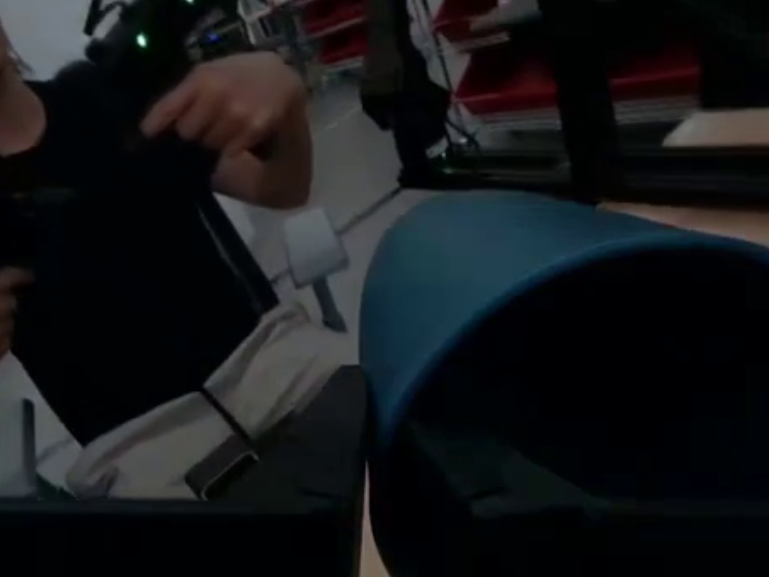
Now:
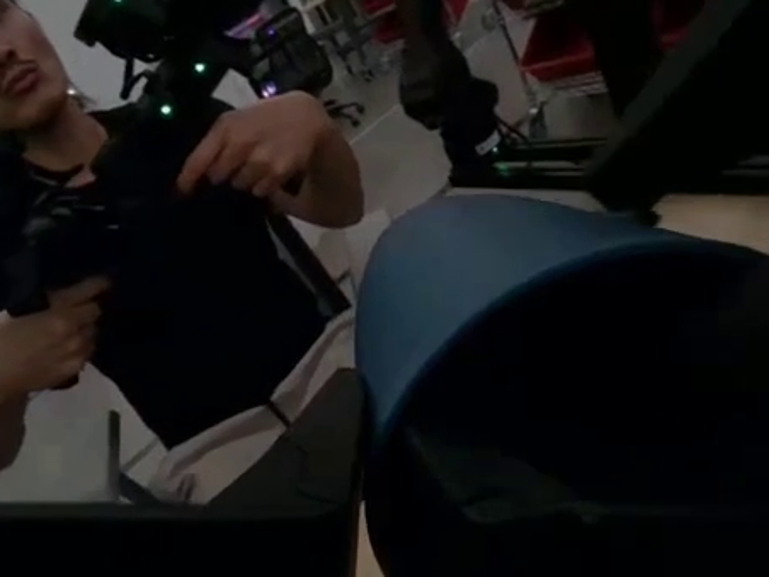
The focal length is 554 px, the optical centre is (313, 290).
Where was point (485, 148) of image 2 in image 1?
[435, 152]
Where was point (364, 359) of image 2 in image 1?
on the gripper
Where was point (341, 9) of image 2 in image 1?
[284, 25]
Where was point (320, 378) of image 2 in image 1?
[255, 372]
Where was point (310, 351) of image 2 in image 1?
[245, 345]
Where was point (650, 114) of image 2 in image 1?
moved
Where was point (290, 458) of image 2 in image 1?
on the gripper
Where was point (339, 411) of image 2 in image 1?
on the gripper
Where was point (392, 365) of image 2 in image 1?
on the gripper
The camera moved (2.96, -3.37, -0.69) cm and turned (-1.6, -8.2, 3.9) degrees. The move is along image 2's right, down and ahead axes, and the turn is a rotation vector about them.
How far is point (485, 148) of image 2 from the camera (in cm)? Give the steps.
Match in image 1: (435, 152)
Lens distortion: small
Corrected for the turn = (435, 152) rotated by (1.6, 8.2, -3.9) degrees = (512, 118)
Disparity in y = 118 - 148 = -30 px
Pixels from centre = 118 - 290 = -172 px
Depth = (focal length × move down - pixels from centre × move ahead) / disparity = (554 × (-3.37) - (-172) × (-0.69)) / (-30) = (-1866.98 - 118.68) / (-30) = -1985.66 / (-30) = 66.2 cm
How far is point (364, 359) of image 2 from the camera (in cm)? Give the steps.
Match in image 1: it moves with the camera, so can't triangulate
Depth by eye ≈ 10.5 cm
